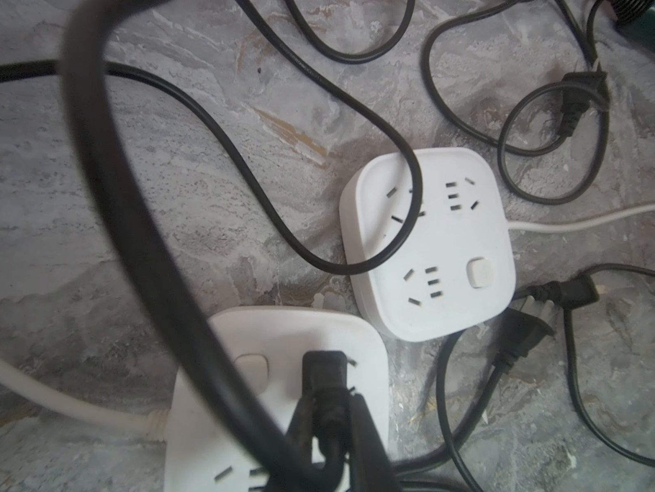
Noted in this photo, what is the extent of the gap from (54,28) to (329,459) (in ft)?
0.700

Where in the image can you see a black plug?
(324,374)

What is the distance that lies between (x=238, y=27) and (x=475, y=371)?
0.820 feet

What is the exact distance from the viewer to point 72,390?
12.3cm

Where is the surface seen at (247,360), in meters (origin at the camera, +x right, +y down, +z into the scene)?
(-0.034, 0.046, 0.116)

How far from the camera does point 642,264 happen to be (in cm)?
24.4

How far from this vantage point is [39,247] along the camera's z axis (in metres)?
0.126

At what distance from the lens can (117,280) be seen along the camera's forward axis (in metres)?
0.133

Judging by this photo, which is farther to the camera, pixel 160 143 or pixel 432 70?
pixel 432 70

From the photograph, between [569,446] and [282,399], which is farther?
[569,446]

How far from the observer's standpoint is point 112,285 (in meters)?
0.132

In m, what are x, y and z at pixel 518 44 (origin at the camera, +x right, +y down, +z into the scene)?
(0.157, -0.155, 0.227)

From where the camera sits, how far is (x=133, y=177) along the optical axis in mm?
111

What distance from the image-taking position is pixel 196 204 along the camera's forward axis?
0.146m

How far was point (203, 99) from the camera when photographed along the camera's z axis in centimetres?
15.3

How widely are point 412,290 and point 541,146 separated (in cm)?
18.2

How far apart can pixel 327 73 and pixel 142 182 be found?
0.403ft

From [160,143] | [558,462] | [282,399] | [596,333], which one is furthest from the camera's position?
[596,333]
